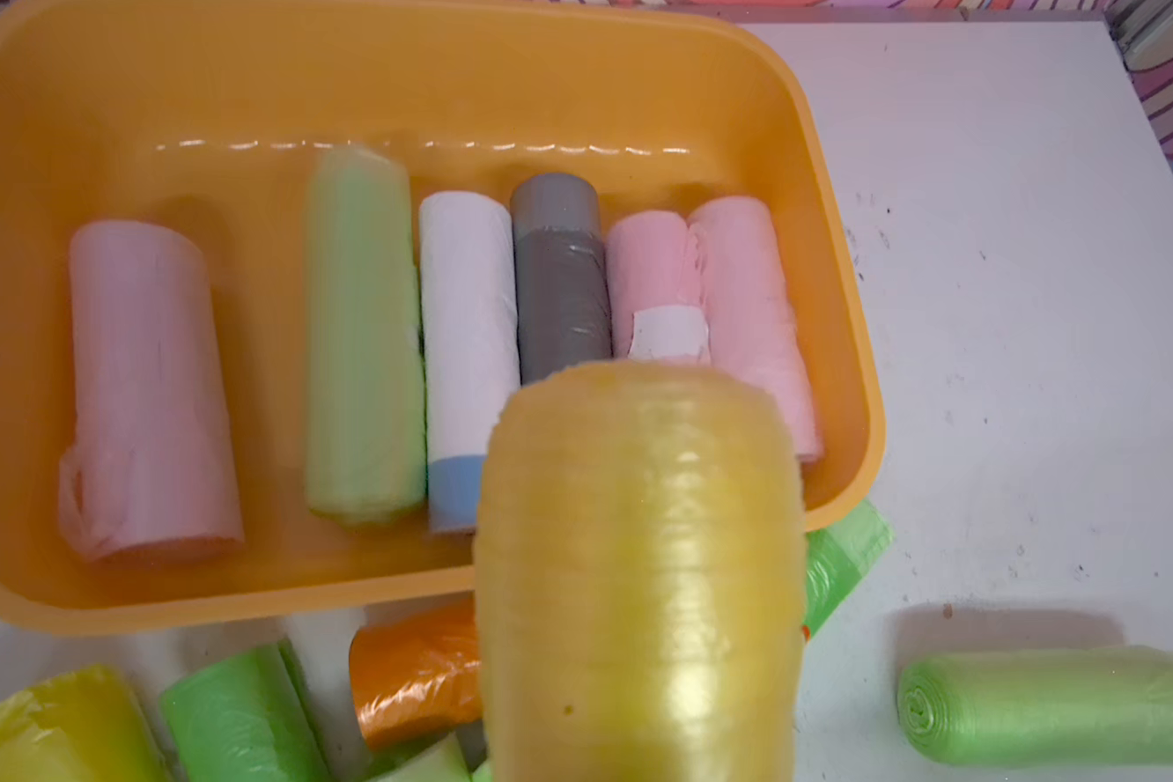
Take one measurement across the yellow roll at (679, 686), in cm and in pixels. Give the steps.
Actual span ≈ 3.4 cm
Opposite edges: (482, 690), (796, 685)
Apparent span = √((796 - 482)² + (690 - 685)²) = 314 px
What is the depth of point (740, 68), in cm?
30.6
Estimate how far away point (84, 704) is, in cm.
20.8
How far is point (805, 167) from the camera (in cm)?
29.4
